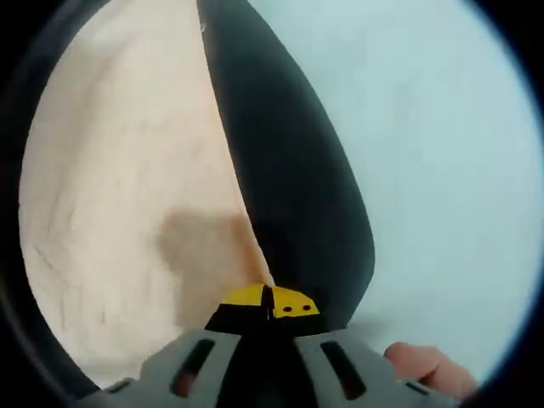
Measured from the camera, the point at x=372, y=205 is 337 millimeters away.
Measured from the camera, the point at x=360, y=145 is 323 millimeters away.
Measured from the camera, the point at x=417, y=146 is 238 millimeters away.
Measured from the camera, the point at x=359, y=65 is 257 millimeters away.
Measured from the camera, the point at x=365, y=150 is 319 millimeters away.
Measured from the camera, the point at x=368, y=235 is 320 millimeters away.
